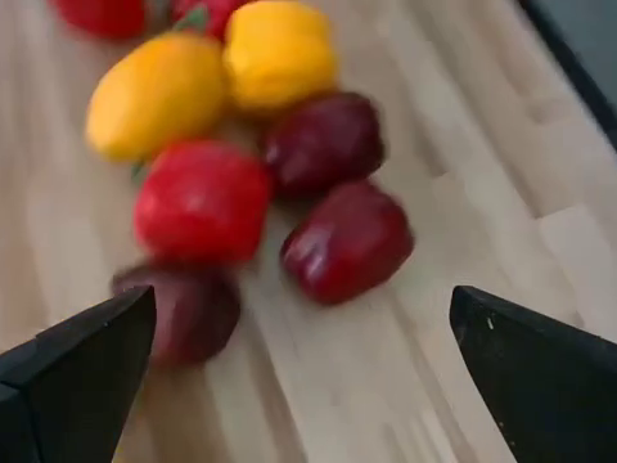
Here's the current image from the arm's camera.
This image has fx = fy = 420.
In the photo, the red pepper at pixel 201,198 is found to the left of the gripper.
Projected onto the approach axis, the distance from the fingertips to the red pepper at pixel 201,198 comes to 0.13 m.
